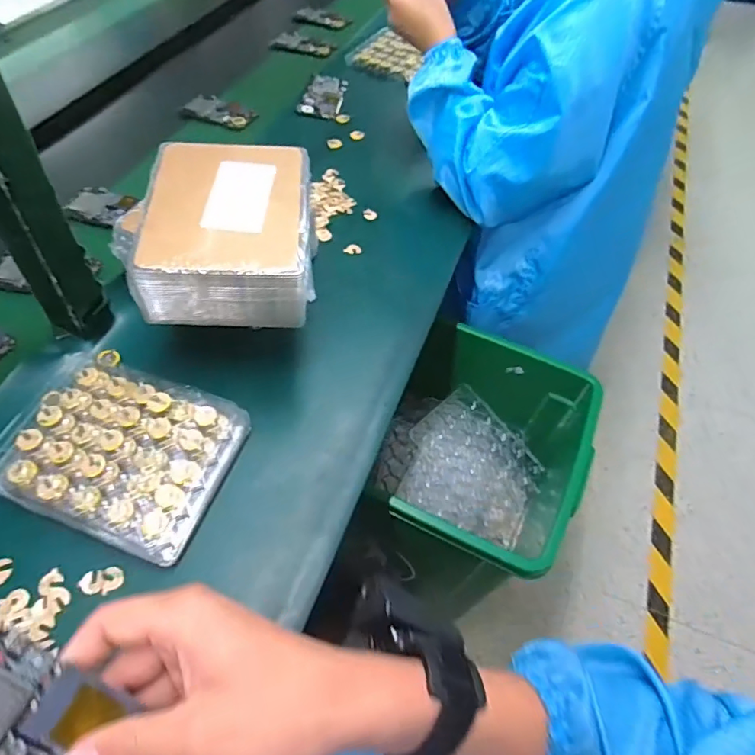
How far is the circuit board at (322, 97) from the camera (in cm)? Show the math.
Edges: (328, 75), (317, 117)
True size ~ 7.2 cm
Size in pixels = sqrt((328 - 317)**2 + (117 - 75)**2) = 43 px
Focal length ~ 520 px
Depth = focal length * true size / size in pixels = 520 * 7.2 / 43 = 87.1 cm
